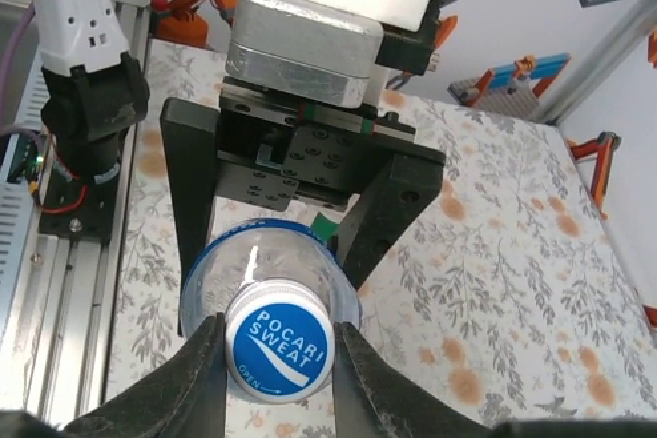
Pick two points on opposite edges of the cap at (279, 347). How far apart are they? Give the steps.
True size ≈ 3.2 cm
Endpoints: (279, 278), (279, 402)
Apparent size = 402 - 278 = 124 px
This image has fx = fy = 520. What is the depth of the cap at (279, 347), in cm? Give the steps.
Depth = focal length * true size / apparent size = 520 * 3.2 / 124 = 13.4 cm
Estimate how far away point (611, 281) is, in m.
0.75
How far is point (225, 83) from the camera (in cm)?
20.5
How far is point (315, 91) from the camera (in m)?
0.15
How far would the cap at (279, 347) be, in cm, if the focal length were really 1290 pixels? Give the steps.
Depth = focal length * true size / apparent size = 1290 * 3.2 / 124 = 33.3 cm
